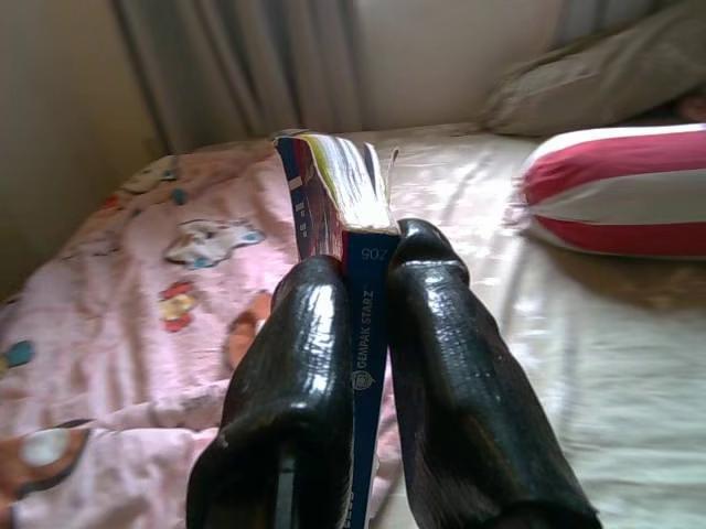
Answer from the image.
How much distance separates the camera from the spot at x=290, y=162?
=> Maybe 162 mm.
As seen in the photo, which lies farther from the camera: the spot at x=372, y=348 or the spot at x=658, y=459?
=> The spot at x=658, y=459, I'd say.
The spot at x=631, y=32 — depth?
=> About 1096 mm.
Could you work out the distance between the spot at x=290, y=162 and the spot at x=334, y=212?
=> They're about 77 mm apart.
is the spot at x=334, y=212 closer than 60 mm to the camera
=> No.
Check which of the spot at x=452, y=285 and the spot at x=535, y=274 is farther from the camera.
=> The spot at x=535, y=274 lies farther out.
Please determine how far apart the spot at x=658, y=459 and the spot at x=631, y=32 are.
=> Approximately 1083 mm.
